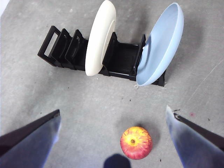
(1) The apple at [136, 142]: less than 0.5 m from camera?
Solution: Yes
(2) Which of the two, point [211, 40] or point [188, 149], is further from the camera? Use a full sentence.
Solution: In terms of distance to the camera, between point [211, 40] and point [188, 149] the larger belongs to point [211, 40].
(3) How far is point [175, 89] located from the apple at [136, 142]? (in meters) Use a full sentence.
Solution: The estimated distance from the apple at [136, 142] to point [175, 89] is 0.177 m.
(4) Please verify whether the lens is less than 0.1 m from point [18, 154].
Solution: Yes
(5) What distance separates point [175, 89] from the camera? (in meters) Use a full sentence.
Solution: The distance from the camera to point [175, 89] comes out to 0.419 m.
(6) Give me the range from the camera to point [92, 154]. (in meters) Use a full sentence.
Solution: As far as I can tell, point [92, 154] is 0.424 m from the camera.
(7) distance from point [18, 154] to point [211, 40]? (in meters) Use a full sentence.
Solution: The distance separating point [18, 154] and point [211, 40] is roughly 0.500 m.
(8) In the actual world, point [160, 123] is how far from point [109, 93]? (in meters) Tell me briefly.
Solution: Straight-line distance, point [160, 123] to point [109, 93]: 0.164 m.
